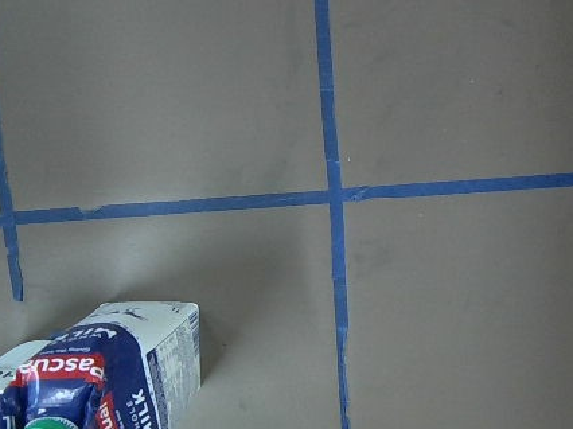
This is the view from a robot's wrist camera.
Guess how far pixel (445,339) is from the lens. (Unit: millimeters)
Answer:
Approximately 469 mm.
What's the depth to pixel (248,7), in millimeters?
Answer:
Approximately 447 mm.
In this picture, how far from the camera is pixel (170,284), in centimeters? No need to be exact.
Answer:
48 cm from the camera.
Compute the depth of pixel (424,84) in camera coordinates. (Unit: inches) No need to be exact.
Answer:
It's 18 in away.
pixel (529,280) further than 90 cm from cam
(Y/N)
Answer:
N
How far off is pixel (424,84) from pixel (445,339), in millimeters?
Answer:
Roughly 192 mm in a straight line.
